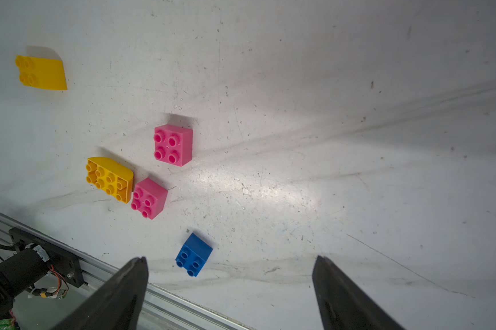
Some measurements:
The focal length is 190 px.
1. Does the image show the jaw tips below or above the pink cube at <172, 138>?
Below
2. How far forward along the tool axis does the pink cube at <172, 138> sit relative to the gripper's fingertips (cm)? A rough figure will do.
11 centimetres
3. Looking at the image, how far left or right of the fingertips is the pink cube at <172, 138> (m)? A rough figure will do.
Left by 0.06 metres
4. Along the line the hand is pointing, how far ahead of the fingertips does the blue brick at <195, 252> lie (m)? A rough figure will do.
0.09 metres
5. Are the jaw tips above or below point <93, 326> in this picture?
Above
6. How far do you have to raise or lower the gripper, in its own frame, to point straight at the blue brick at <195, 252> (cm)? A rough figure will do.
Down by 10 centimetres
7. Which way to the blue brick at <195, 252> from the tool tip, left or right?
Left
